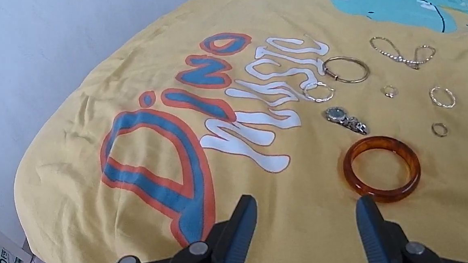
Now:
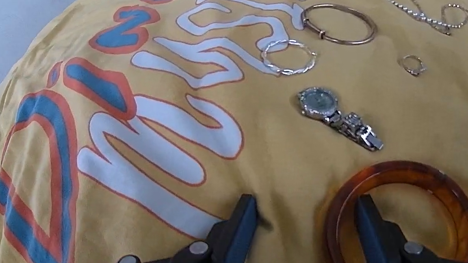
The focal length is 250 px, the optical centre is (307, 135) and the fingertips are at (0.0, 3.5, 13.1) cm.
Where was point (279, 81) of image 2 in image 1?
[315, 104]
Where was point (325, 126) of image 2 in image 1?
[340, 125]
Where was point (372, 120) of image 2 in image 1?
[364, 121]
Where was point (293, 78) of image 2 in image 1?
[321, 103]
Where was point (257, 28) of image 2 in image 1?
[298, 76]
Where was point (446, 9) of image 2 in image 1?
[418, 50]
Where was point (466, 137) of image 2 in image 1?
[418, 126]
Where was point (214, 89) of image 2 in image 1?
[284, 104]
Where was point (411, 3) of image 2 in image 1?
[393, 49]
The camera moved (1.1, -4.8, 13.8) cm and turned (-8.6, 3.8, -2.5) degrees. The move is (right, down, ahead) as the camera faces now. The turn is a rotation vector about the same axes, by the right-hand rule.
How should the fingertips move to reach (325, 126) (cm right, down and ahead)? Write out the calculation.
In image 1: (340, 125)
Lens distortion: small
Without the rotation = (340, 125) rotated by (8.6, -3.8, 2.5) degrees = (325, 88)
Disparity in y = 88 - 126 = -38 px
Pixels from centre = 88 - 135 = -47 px
Depth = (focal length × move down - pixels from centre × move ahead) / disparity = (250 × (-4.8) - (-47) × 13.8) / (-38) = (-1200 - (-648.6)) / (-38) = -551.4 / (-38) = 14.5 cm
Right of the camera = (x - centre x) × depth / focal length = (325 - 307) × 14.5 / 250 = 1.0 cm
Down from the camera = (y - centre y) × depth / focal length = (126 - 135) × 14.5 / 250 = -0.5 cm
From the fingertips = (right, down, depth) - fingertips = (1.0, -0.5, 14.5) - (0.0, 3.5, 13.1) = (1.0, -4.0, 1.4) cm
Is that point where the fingertips would close? no
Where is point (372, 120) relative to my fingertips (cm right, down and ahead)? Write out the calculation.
In image 1: (364, 121)
Lens distortion: small
Without the rotation = (364, 121) rotated by (8.6, -3.8, 2.5) degrees = (349, 85)
Disparity in y = 85 - 120 = -35 px
Pixels from centre = 85 - 135 = -50 px
Depth = (focal length × move down - pixels from centre × move ahead) / disparity = (250 × (-4.8) - (-50) × 13.8) / (-35) = (-1200 - (-690)) / (-35) = -510 / (-35) = 14.6 cm
Right of the camera = (x - centre x) × depth / focal length = (372 - 307) × 14.6 / 250 = 3.8 cm
Down from the camera = (y - centre y) × depth / focal length = (120 - 135) × 14.6 / 250 = -0.9 cm
From the fingertips = (right, down, depth) - fingertips = (3.8, -0.9, 14.6) - (0.0, 3.5, 13.1) = (3.8, -4.4, 1.5) cm
Is that point where the fingertips would close? no
